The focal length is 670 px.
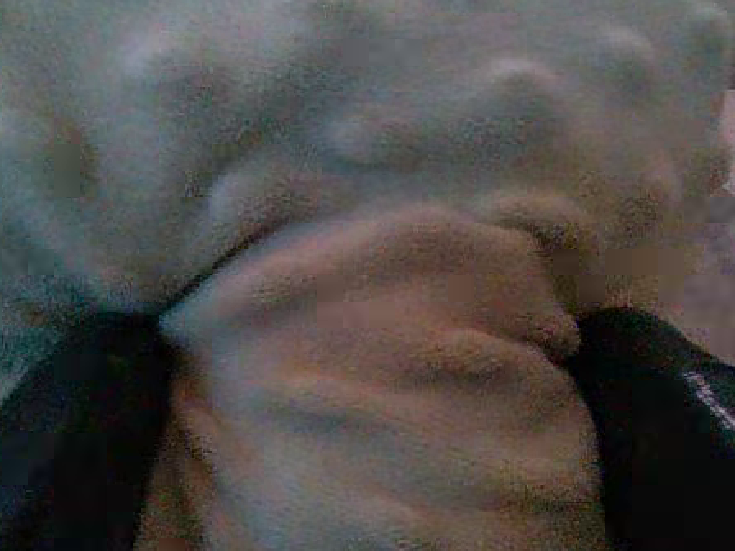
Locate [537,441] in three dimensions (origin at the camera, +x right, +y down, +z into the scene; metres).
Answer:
(0.020, 0.020, 0.081)

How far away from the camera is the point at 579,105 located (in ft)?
0.284

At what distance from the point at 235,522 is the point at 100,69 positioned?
0.055 metres

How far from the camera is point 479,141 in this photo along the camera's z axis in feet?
0.268

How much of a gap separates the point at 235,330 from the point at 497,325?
3.2 centimetres

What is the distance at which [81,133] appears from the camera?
0.075 meters

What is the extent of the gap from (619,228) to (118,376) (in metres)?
0.068

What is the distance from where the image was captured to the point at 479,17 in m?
0.084

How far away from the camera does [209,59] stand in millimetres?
75

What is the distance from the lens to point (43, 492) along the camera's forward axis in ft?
0.194

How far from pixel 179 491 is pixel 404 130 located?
0.175 feet

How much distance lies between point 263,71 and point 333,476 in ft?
0.153

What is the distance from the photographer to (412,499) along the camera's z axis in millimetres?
74

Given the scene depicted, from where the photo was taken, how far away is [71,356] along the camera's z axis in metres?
0.077

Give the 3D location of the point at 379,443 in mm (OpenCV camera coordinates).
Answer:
(1, 19, 75)

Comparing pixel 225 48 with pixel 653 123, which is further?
pixel 653 123

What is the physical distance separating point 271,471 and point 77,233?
0.037m

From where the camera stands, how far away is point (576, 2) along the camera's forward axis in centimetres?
9.0

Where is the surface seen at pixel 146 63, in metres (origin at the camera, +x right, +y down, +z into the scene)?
(-0.025, -0.024, 0.074)
